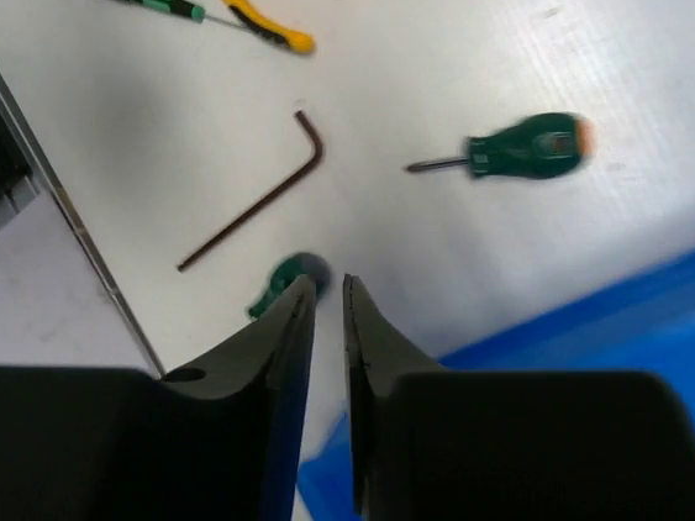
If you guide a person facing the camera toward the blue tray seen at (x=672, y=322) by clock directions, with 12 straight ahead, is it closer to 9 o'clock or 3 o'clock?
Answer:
9 o'clock
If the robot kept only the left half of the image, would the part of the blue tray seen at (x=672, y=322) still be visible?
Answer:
no
